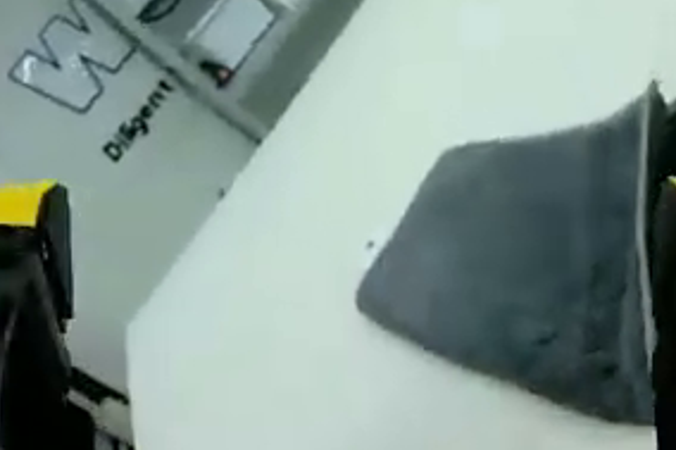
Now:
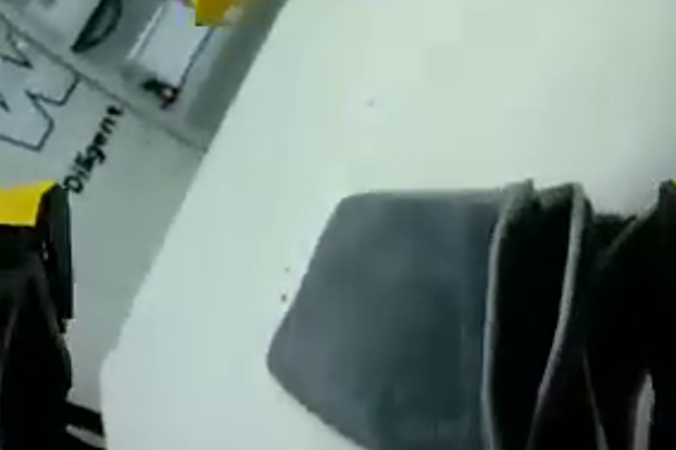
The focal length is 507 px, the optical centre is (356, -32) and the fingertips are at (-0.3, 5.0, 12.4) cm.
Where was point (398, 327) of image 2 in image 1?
[510, 250]
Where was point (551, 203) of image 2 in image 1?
[674, 112]
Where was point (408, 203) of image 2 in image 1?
[520, 146]
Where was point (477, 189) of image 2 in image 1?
[594, 121]
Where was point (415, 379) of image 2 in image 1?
[527, 293]
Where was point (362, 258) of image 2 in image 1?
[471, 196]
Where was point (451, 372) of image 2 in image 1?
[567, 277]
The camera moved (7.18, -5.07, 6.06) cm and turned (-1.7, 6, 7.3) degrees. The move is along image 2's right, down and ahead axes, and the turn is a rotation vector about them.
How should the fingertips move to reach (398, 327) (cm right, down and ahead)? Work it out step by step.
In image 1: (510, 250)
Lens distortion: too large to triangulate
Depth ≈ 25.6 cm
Right of the camera ≈ 2.6 cm
Down from the camera ≈ 22.3 cm
Offset = (right, down, depth) - fingertips = (2.6, 22.3, 25.6) - (-0.3, 5.0, 12.4) = (2.9, 17.3, 13.2) cm
Would the fingertips close on that exact spot? no
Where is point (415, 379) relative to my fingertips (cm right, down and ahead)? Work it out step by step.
In image 1: (527, 293)
Lens distortion: too large to triangulate
Depth ≈ 21.6 cm
Right of the camera ≈ 3.3 cm
Down from the camera ≈ 23.4 cm
Offset = (right, down, depth) - fingertips = (3.3, 23.4, 21.6) - (-0.3, 5.0, 12.4) = (3.6, 18.4, 9.2) cm
Would the fingertips close on that exact spot? no
